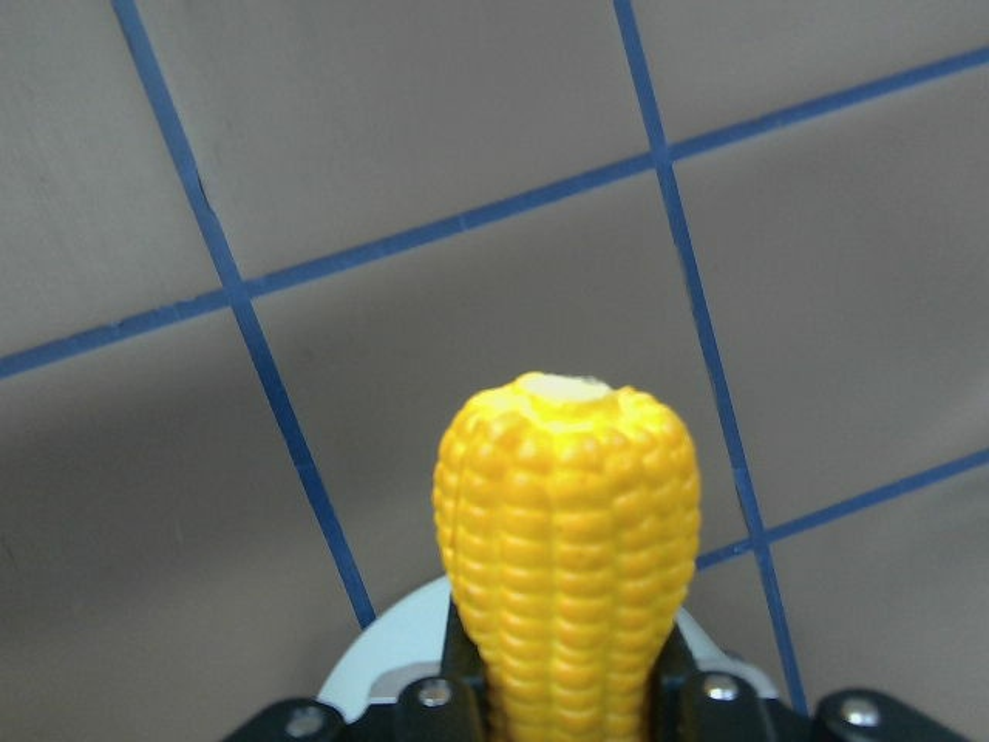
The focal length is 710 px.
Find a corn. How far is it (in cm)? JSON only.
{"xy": [567, 479], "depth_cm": 11.1}
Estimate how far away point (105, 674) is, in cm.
38.4
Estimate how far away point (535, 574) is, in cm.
11.7
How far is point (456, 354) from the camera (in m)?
0.393
